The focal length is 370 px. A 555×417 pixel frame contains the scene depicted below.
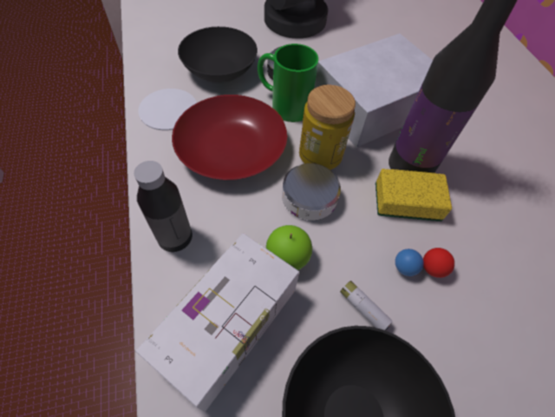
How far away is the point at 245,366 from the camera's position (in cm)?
43.4

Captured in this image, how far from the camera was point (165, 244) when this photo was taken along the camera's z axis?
0.489 m

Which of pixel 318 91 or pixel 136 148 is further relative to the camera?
pixel 136 148

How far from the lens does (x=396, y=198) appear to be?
1.727 feet

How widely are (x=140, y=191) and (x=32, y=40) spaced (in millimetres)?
2354

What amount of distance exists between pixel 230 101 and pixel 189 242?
26.4 cm

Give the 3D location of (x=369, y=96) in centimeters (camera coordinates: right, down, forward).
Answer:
(14.4, -17.3, 57.6)

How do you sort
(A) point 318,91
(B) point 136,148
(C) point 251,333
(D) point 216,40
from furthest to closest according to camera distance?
(D) point 216,40
(B) point 136,148
(A) point 318,91
(C) point 251,333

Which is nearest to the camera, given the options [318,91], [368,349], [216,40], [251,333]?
[251,333]

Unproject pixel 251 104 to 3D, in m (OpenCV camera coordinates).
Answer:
(-0.044, -0.177, 0.633)

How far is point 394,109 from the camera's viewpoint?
59.2 cm

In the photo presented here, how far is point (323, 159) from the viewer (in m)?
0.564

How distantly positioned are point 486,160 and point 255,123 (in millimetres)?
395

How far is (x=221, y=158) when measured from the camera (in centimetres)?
59.5

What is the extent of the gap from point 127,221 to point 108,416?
2.323 feet

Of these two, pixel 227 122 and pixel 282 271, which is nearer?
pixel 282 271

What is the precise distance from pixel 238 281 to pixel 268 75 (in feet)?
1.454

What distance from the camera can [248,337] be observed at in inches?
15.30

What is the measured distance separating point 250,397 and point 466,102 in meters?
0.430

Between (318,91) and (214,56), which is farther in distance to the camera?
(214,56)

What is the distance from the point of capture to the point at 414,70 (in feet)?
2.016

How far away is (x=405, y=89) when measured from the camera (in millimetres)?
588

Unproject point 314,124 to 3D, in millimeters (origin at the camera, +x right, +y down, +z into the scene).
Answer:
(51, -116, 515)
